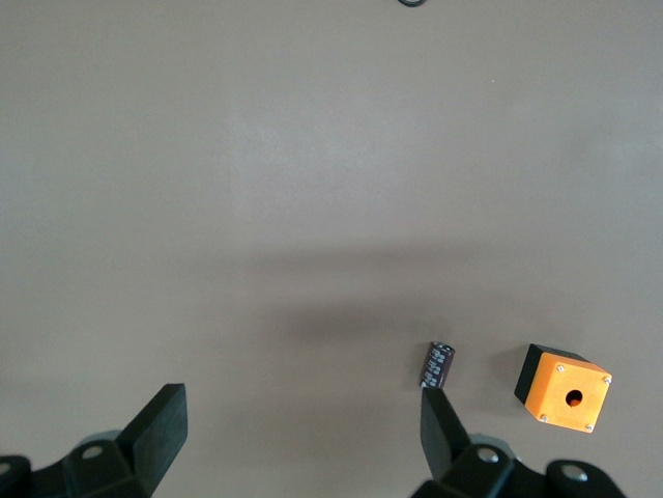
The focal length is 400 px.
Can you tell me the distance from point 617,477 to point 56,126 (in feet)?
2.902

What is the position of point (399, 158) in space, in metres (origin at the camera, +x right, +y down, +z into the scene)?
(0.081, -0.114, 0.497)

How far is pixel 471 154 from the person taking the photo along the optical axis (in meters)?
0.497

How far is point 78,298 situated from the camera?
1.697 feet

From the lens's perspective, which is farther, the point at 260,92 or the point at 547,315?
the point at 547,315

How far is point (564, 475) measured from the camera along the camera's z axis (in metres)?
0.095

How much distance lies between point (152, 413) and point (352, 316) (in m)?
0.409

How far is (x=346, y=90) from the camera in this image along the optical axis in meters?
0.484

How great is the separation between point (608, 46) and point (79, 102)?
64.6cm

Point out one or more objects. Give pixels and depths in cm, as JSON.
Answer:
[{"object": "orange cube", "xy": [564, 389], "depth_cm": 47.8}]

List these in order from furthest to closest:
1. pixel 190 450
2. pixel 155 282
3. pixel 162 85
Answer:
1. pixel 190 450
2. pixel 155 282
3. pixel 162 85

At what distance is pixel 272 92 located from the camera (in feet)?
1.588

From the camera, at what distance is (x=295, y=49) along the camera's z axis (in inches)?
18.78

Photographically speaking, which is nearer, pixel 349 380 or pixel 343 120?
pixel 343 120

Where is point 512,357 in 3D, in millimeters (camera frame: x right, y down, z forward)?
(239, 143, 536)

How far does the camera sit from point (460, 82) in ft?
1.589

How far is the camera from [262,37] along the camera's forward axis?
1.559 ft

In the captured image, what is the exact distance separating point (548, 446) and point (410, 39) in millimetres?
572
